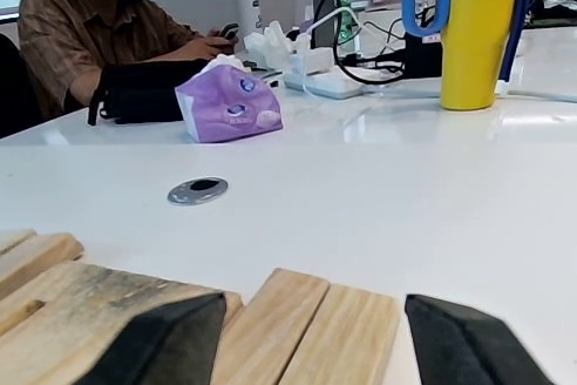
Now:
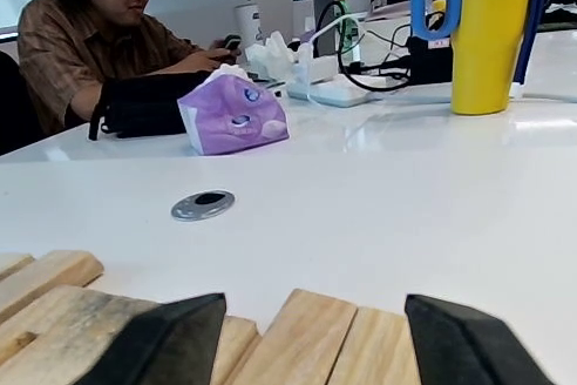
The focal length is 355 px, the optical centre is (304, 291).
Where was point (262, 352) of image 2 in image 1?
[244, 320]
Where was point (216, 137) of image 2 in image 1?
[212, 126]
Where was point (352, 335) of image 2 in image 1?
[322, 306]
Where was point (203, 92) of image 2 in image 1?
[200, 81]
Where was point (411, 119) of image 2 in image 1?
[401, 112]
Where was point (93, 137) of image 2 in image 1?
[92, 122]
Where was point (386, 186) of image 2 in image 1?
[370, 177]
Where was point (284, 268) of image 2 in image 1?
[270, 250]
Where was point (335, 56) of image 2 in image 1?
[331, 48]
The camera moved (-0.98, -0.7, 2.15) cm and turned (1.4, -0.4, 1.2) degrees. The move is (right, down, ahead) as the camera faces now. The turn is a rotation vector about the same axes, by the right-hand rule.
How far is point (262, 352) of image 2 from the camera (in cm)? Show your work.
Same point in image 1: (244, 320)
Lens distortion: small
Corrected for the turn = (244, 320) rotated by (-1.4, 0.4, -1.2) degrees = (247, 330)
Parallax in y = 330 - 352 = -22 px
Pixels from centre = 330 - 291 = 39 px
Depth = (focal length * move down - pixels from centre * move ahead) / parallax = (355 * (-0.7) - 39 * 2.15) / (-22) = (-248.5 - 83.85) / (-22) = -332.35 / (-22) = 15.1 cm
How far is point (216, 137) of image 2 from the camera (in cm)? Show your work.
Same point in image 1: (212, 126)
Lens distortion: small
Corrected for the turn = (212, 126) rotated by (-1.4, 0.4, -1.2) degrees = (212, 139)
Parallax in x = 212 - 216 = -4 px, too small to triangulate
Depth ~ 45.4 cm
